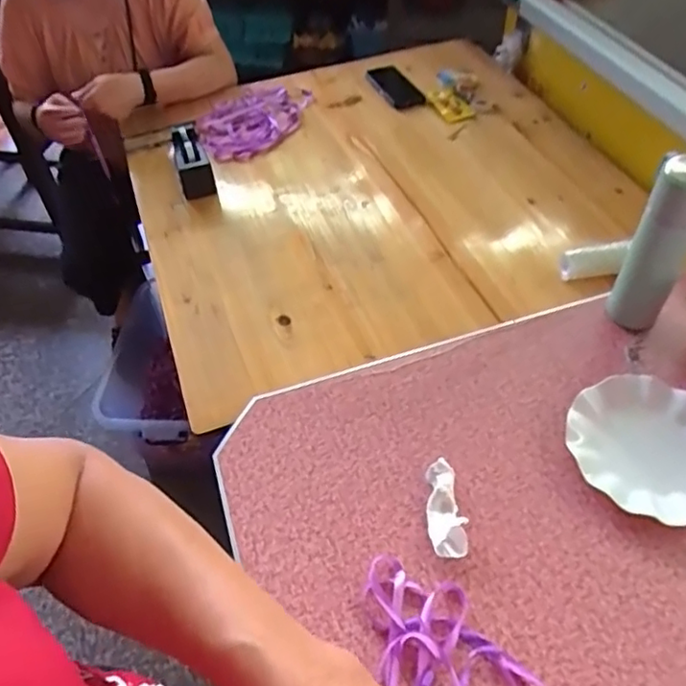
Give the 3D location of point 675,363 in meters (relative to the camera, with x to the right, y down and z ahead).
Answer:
(0.429, 0.026, 0.807)

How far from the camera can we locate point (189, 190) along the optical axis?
3.632 ft

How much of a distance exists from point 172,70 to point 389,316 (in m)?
0.789

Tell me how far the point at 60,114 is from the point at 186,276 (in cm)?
48.7

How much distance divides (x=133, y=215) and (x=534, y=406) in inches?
64.61

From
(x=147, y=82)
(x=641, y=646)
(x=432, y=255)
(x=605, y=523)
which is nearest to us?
(x=641, y=646)

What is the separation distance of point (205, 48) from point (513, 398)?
0.942 m

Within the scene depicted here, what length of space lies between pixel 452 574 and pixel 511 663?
0.316ft

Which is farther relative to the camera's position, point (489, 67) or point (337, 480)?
point (489, 67)

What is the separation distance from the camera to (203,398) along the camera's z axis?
88.3 cm

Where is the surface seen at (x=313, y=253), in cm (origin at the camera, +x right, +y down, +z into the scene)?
(-4.8, -14.2, 97.5)

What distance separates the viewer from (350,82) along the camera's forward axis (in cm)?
123.3

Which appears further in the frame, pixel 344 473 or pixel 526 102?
pixel 526 102

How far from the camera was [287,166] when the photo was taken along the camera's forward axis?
3.874 feet

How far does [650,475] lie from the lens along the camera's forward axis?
0.705m

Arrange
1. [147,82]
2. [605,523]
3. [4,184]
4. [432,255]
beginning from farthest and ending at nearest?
[4,184], [147,82], [432,255], [605,523]

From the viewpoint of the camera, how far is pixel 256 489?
0.729 meters

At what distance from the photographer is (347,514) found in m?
0.703

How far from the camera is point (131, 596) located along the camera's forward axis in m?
0.335

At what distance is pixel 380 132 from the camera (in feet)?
3.776

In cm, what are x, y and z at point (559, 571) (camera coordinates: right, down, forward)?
(22.5, 23.7, 65.4)

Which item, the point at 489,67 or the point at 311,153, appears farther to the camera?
the point at 489,67

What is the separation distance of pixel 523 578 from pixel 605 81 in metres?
0.891
